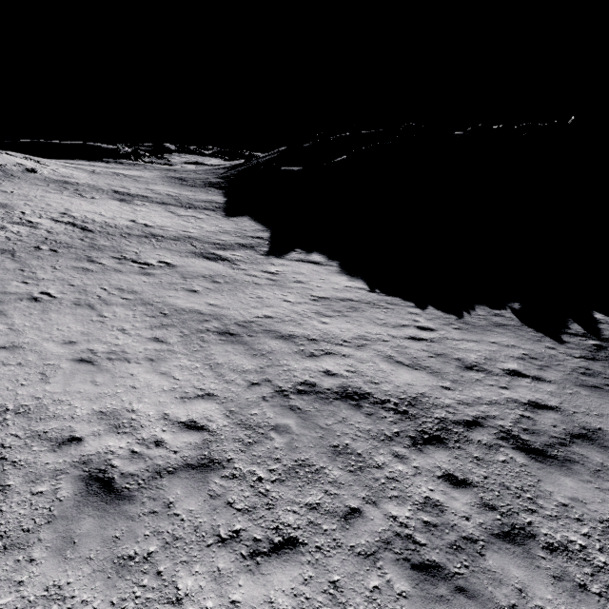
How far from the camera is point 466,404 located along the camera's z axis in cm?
845

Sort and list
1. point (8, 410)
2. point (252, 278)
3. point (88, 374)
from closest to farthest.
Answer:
1. point (8, 410)
2. point (88, 374)
3. point (252, 278)

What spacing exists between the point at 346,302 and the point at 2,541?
40.5 ft

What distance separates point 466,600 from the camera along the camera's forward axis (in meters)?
4.55

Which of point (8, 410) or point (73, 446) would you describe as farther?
point (8, 410)

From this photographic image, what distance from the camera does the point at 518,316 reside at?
530 inches

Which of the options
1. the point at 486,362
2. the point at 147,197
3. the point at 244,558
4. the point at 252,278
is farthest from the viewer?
the point at 147,197

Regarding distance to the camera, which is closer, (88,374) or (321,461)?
(321,461)

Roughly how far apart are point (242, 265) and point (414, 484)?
47.9 feet

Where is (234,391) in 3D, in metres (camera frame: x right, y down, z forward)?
(-1.91, 2.38, 8.33)

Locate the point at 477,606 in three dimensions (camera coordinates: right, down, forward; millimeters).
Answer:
(2552, 4465, 4500)

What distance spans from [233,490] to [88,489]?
256cm

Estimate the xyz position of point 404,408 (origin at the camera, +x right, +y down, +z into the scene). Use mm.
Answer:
(2694, 2796, 8172)

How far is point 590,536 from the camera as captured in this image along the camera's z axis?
546 centimetres

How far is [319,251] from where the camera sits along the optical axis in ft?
72.7

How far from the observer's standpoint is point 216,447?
21.8 ft

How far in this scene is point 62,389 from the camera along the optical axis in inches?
297

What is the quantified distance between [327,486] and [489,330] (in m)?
9.71

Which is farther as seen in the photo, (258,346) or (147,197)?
(147,197)

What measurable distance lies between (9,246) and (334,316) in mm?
16882

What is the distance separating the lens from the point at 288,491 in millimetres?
5938

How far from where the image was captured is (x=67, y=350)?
8.93m

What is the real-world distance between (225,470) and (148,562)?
1.82m
